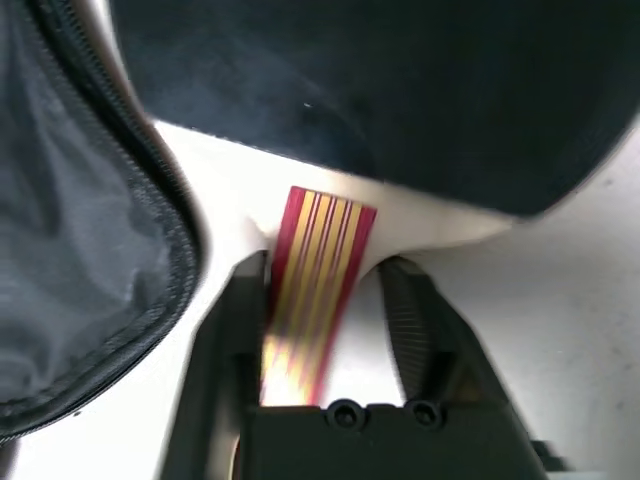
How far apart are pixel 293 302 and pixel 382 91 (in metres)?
0.065

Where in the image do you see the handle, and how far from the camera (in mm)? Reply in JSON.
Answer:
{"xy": [318, 270], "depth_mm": 116}

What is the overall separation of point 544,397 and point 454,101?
99mm

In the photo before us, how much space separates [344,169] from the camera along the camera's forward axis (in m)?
0.112

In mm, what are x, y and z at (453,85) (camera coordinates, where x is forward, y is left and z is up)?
(100, -36, 40)

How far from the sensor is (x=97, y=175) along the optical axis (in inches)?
4.65

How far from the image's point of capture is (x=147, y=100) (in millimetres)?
113

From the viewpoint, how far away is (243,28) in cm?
10.2

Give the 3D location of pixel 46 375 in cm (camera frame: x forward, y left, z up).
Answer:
(14.1, 9.7, -4.9)

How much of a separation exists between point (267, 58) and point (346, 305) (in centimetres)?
7.3

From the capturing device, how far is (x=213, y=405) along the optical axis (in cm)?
6.9

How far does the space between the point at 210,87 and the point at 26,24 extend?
0.053m

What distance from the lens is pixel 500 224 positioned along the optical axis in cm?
11.5

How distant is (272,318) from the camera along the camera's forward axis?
0.395ft

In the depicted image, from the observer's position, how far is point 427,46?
0.099m

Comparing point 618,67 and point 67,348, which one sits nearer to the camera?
point 618,67
